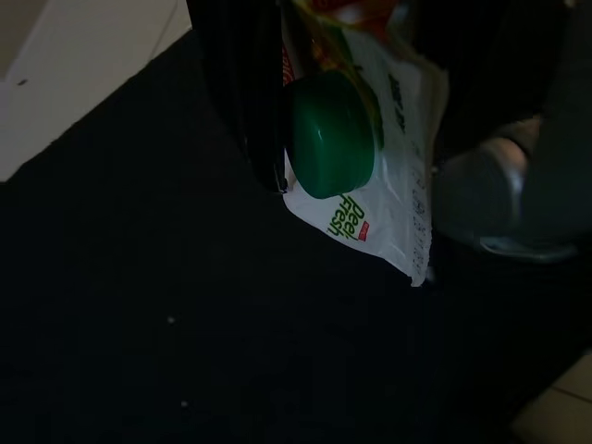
Operator: distance camera the carton at (388, 157)
(A) 3.1 inches (B) 2.2 inches (C) 4.4 inches
Robot: (A)
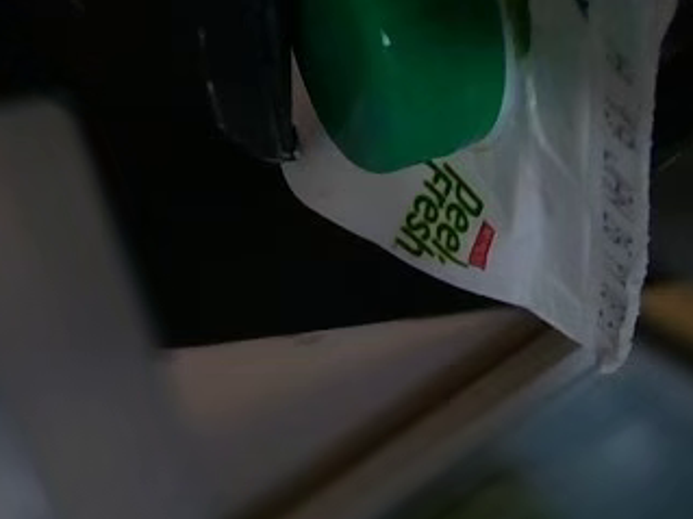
Operator: distance camera the green cap at (398, 20)
(A) 4.8 inches (B) 2.8 inches
Robot: (B)
